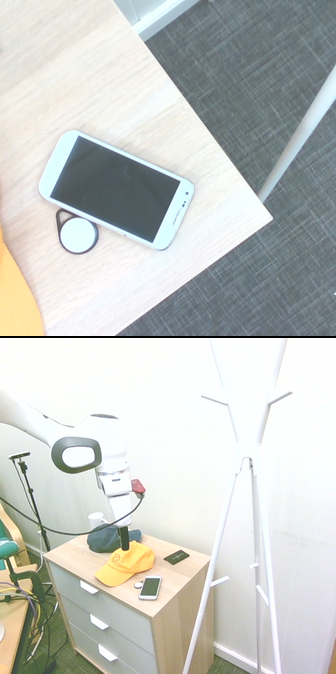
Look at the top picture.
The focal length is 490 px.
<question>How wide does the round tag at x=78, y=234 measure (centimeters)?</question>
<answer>3.7 cm</answer>
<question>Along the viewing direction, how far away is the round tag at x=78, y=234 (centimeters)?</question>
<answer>43.5 cm</answer>
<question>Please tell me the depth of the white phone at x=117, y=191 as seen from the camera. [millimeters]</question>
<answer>432 mm</answer>
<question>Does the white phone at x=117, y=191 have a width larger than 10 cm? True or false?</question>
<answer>false</answer>
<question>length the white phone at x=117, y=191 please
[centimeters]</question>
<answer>12.9 cm</answer>
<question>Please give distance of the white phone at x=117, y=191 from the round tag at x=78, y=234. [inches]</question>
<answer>2.0 in</answer>
